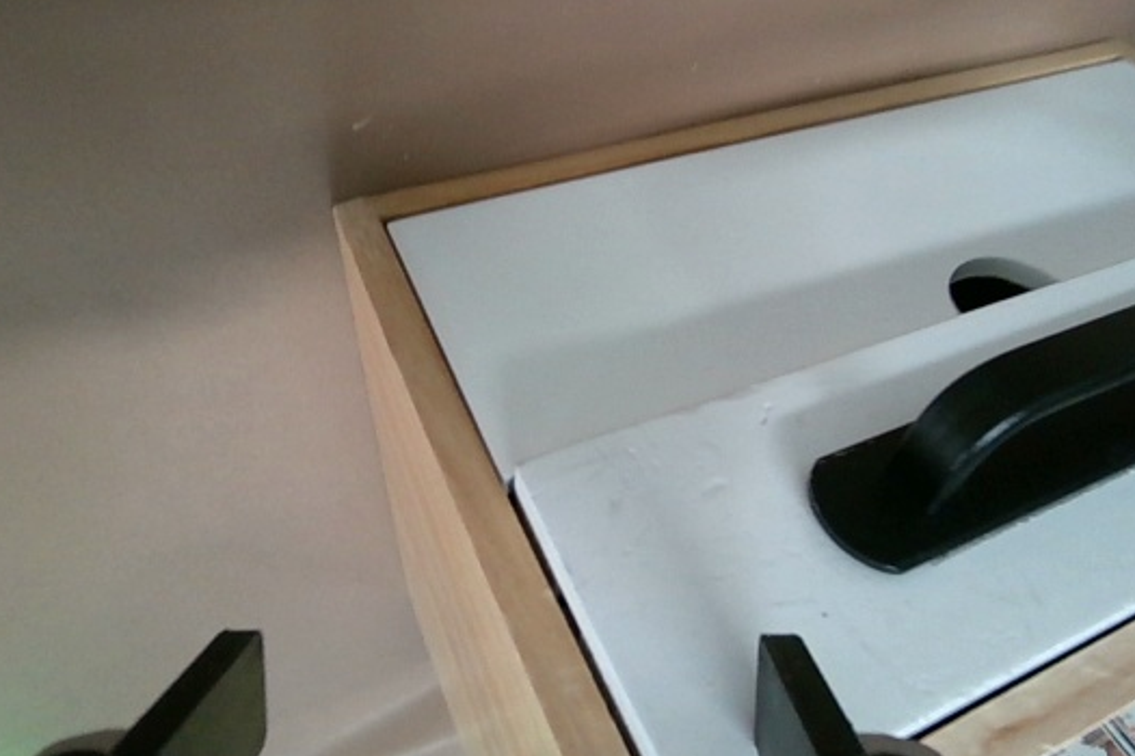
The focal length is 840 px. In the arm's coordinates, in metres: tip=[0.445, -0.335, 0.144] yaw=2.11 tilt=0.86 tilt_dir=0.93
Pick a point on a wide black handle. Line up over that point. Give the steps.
Wide black handle: pixel (1066, 411)
Where the gripper would land: (514, 652)
Gap right in the picture ≈ 0.136 m
Gap up in the picture ≈ 0.006 m
Picture right, in the arm's axes = (cos(yaw), sin(yaw)) = (cos(2.11), sin(2.11)) = (-0.513, 0.858)
Picture up, in the arm's axes = (-sin(yaw), cos(yaw)) = (-0.858, -0.513)
Move = gap right × picture right + gap up × picture up = 0.136 × (-0.513, 0.858) + 0.006 × (-0.858, -0.513) = (-0.075, 0.114) m
New position = tip + move = (0.445, -0.335) + (-0.075, 0.114) = (0.370, -0.221) m
Distance to move = √((-0.075)² + 0.114²) = 0.136 m
Already lined up (within 0.02 m)? 0.136 ≥ 0.02, so no
